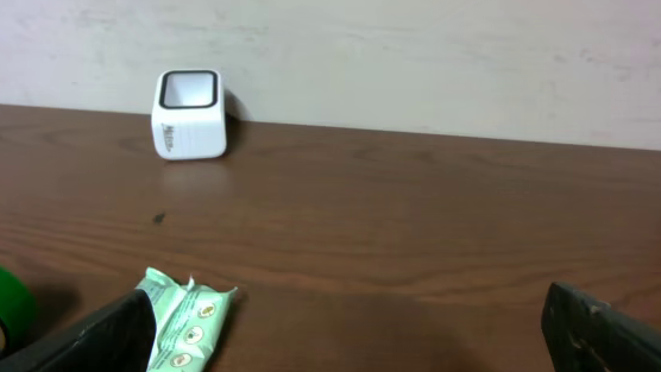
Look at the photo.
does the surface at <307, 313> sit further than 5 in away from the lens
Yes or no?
Yes
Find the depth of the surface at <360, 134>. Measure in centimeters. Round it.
59 cm
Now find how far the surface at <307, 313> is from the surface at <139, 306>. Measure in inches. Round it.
9 in
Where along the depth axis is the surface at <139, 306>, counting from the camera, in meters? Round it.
0.09 m
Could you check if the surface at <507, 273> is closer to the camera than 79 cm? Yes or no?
Yes
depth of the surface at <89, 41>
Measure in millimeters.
587 mm
